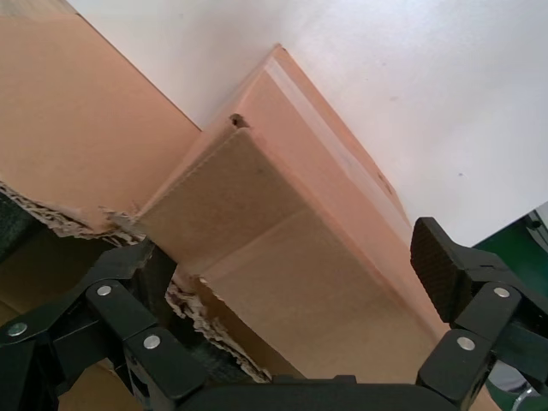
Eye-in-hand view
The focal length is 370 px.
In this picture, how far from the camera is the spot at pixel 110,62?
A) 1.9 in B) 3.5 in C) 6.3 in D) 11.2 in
D

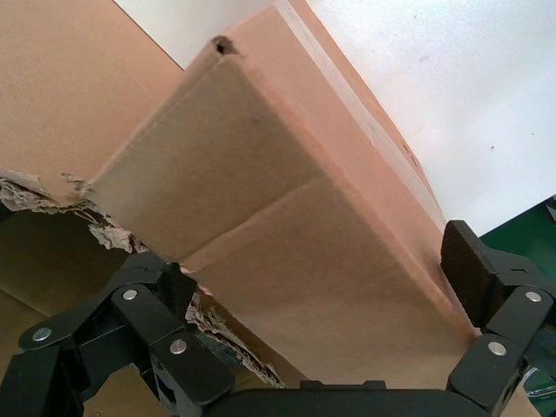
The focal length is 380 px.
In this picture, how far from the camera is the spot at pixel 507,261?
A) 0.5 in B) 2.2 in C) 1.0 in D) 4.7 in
D

